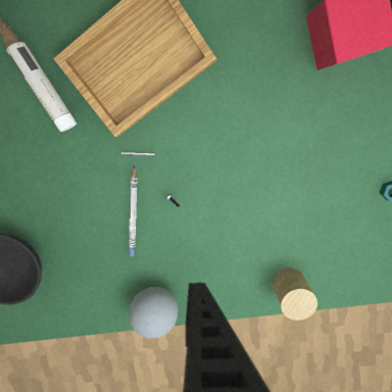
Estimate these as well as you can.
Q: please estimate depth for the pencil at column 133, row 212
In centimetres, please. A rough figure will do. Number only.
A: 35
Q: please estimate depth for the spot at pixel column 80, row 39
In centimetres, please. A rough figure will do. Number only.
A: 30
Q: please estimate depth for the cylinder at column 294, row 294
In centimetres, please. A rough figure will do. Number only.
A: 33
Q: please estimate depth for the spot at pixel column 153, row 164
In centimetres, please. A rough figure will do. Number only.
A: 35
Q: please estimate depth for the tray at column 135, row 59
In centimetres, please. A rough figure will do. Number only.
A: 31
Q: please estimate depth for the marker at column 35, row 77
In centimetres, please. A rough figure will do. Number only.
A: 31
